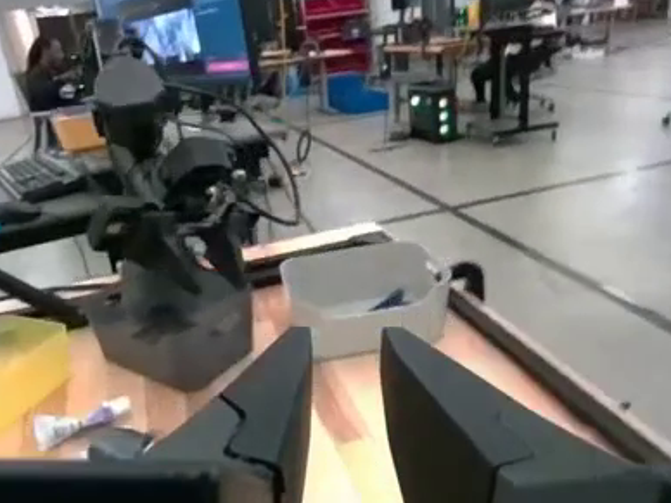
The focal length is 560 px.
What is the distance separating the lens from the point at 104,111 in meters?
0.499

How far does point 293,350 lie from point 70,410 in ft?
2.042

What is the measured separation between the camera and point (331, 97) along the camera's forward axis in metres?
6.356

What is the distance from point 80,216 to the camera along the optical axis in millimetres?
1121

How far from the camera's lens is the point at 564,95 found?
5993 mm

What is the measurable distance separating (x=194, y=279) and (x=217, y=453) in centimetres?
47.3

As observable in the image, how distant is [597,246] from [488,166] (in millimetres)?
1574

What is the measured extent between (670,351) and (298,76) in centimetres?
499.4

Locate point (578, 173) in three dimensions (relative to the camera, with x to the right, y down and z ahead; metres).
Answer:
(1.687, -0.544, 4.065)

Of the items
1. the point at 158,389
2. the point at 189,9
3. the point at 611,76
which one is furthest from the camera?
the point at 611,76

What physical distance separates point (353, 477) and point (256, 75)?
830 mm

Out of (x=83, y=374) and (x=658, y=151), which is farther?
(x=658, y=151)

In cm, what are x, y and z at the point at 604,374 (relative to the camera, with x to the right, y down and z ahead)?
(92.5, 42.6, 201.3)

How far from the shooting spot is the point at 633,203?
136.51 inches

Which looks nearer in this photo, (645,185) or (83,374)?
(83,374)

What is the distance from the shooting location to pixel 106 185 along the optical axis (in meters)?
1.187

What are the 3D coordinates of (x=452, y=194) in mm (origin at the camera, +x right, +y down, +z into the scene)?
(783, -387, 3900)

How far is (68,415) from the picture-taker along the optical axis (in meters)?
0.605

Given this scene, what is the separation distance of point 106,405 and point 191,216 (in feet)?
0.751

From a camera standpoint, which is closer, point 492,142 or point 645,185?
point 645,185

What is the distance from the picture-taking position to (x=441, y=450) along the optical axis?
75 mm

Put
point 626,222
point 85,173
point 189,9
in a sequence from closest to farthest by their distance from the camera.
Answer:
1. point 189,9
2. point 85,173
3. point 626,222

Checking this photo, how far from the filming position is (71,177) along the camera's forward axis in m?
1.253
